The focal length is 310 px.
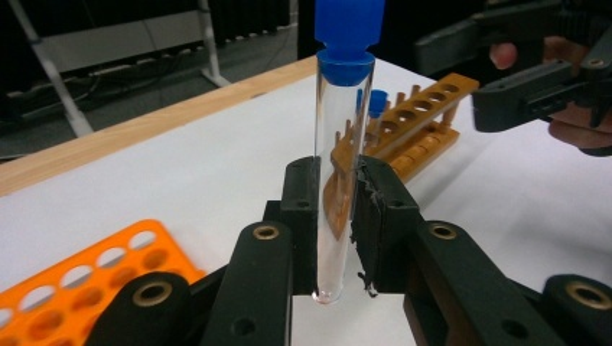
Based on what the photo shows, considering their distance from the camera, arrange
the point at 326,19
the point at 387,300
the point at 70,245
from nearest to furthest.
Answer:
the point at 326,19
the point at 387,300
the point at 70,245

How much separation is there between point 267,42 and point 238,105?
84.80 inches

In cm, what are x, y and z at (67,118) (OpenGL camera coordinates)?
(-119.6, 27.4, -155.5)

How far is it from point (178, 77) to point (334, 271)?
82.99 inches

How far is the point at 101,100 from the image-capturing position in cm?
170.3

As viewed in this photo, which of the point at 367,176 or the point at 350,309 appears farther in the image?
the point at 350,309

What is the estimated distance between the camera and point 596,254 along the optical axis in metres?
0.29

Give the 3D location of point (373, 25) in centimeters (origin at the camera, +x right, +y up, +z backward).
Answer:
(1.3, 2.9, -6.1)

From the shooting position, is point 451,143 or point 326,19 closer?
point 326,19

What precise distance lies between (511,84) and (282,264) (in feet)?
0.48

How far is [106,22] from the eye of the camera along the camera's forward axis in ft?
5.47

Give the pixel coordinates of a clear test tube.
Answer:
(339, 179)

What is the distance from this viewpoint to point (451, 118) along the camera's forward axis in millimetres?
399

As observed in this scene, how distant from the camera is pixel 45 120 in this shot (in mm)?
1549

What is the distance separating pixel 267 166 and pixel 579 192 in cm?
35.8

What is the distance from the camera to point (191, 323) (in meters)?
0.06

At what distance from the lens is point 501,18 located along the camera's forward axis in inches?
7.88

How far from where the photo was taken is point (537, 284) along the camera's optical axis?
0.874ft
